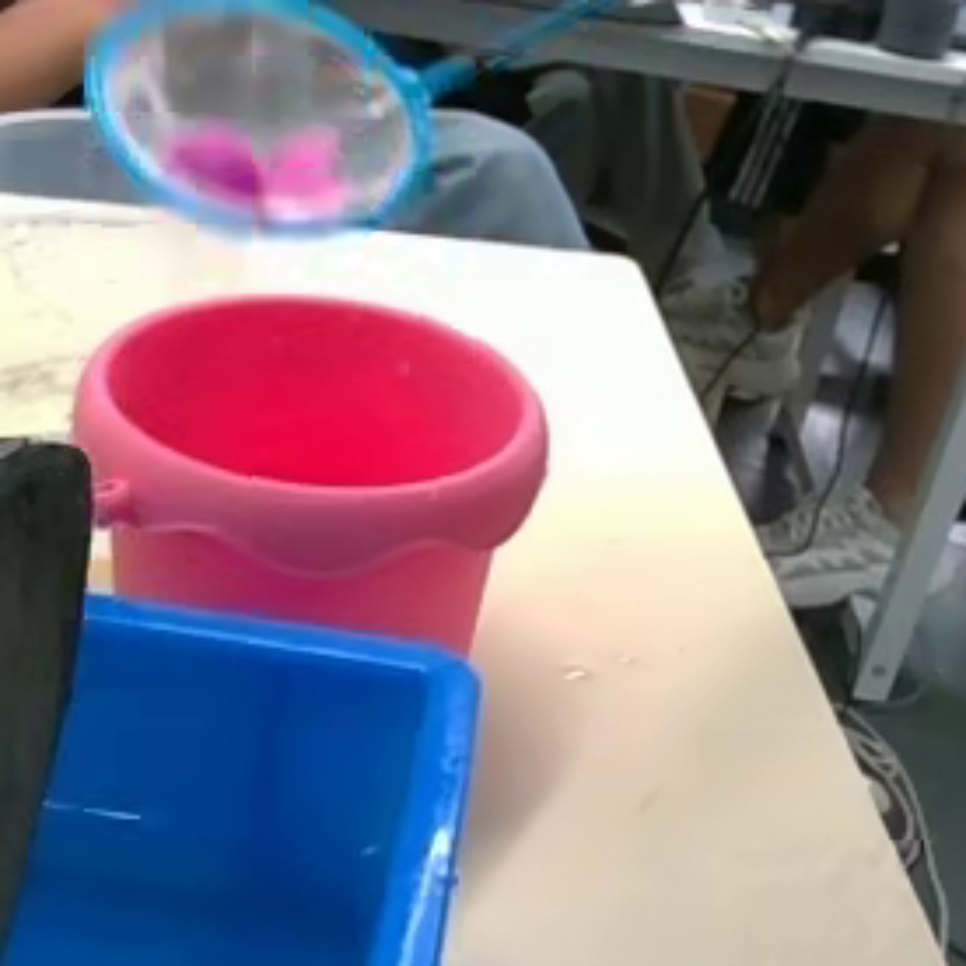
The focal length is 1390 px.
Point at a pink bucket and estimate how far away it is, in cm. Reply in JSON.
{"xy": [309, 456], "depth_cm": 38.0}
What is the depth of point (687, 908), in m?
0.337
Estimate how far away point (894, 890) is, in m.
0.351
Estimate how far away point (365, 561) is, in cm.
30.2
